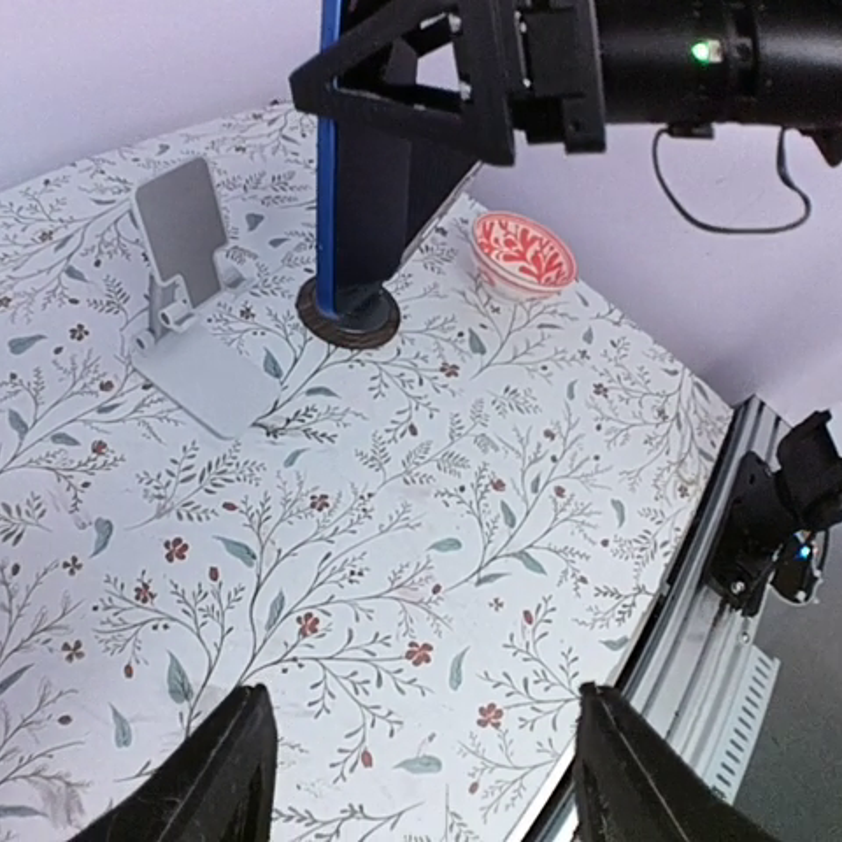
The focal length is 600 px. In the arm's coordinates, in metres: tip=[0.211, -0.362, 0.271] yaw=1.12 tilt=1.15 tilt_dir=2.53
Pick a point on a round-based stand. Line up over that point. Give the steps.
Round-based stand: pixel (371, 325)
Spot straight below the gripper: (267, 779)
Error right in the picture: about 0.039 m
Error up in the picture: about 0.360 m
Picture right, in the arm's axes = (cos(yaw), sin(yaw)) = (cos(1.12), sin(1.12)) = (0.436, 0.900)
Picture up, in the arm's axes = (-sin(yaw), cos(yaw)) = (-0.900, 0.436)
Move = error right * picture right + error up * picture up = 0.039 * (0.436, 0.900) + 0.360 * (-0.900, 0.436) = (-0.307, 0.192) m
New position = tip + move = (0.211, -0.362) + (-0.307, 0.192) = (-0.096, -0.170) m
Length of the move = sqrt((-0.307)^2 + 0.192^2) = 0.362 m
Lined up already (within 0.02 m)? 0.362 >= 0.02, so no
